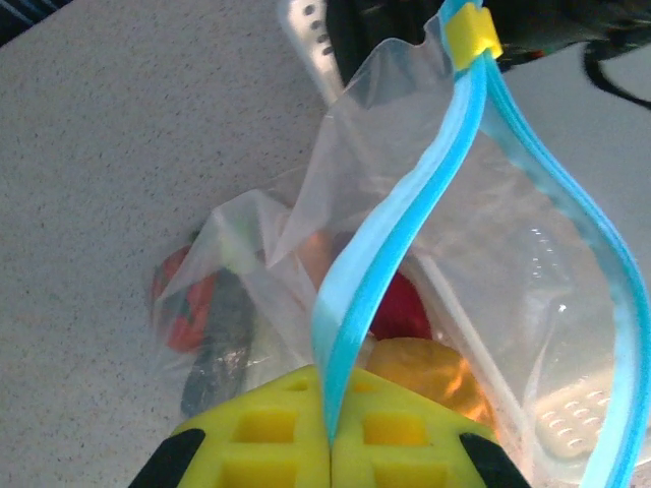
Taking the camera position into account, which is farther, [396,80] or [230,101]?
[230,101]

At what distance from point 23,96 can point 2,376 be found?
1.008 feet

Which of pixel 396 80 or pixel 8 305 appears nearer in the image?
pixel 396 80

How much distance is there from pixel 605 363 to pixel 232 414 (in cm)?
27.8

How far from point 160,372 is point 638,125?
420 mm

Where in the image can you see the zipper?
(376, 259)

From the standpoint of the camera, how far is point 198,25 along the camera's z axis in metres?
0.396

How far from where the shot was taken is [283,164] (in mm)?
346

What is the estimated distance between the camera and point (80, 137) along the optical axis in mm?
414

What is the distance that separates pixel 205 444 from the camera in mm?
61

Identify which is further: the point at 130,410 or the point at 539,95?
the point at 130,410

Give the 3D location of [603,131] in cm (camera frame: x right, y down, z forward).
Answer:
(20.0, -8.0, 28.1)

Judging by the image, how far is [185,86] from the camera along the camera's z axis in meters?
0.388

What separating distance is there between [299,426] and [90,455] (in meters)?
0.384

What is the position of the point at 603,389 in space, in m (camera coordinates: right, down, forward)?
(0.181, 0.095, 0.254)

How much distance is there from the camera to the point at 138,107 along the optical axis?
0.400 metres

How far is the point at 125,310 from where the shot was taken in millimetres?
365

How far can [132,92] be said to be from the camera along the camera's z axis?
0.405m
